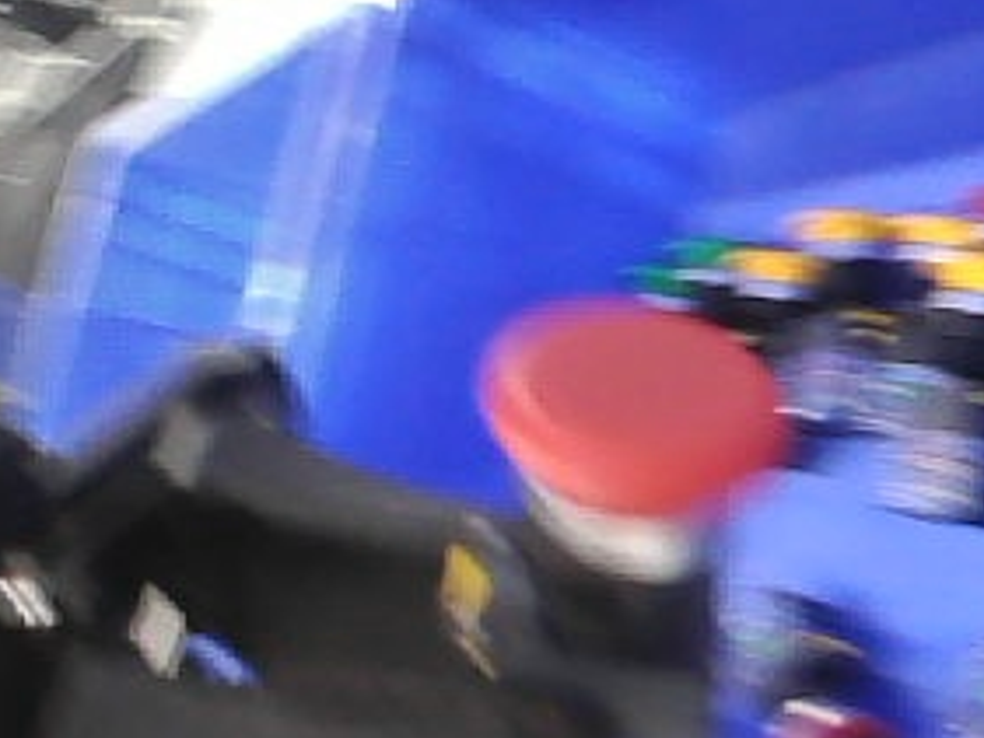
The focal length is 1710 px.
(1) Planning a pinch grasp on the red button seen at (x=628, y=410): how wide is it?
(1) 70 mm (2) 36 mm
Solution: 2
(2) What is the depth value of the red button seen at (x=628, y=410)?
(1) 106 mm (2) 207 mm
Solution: 2
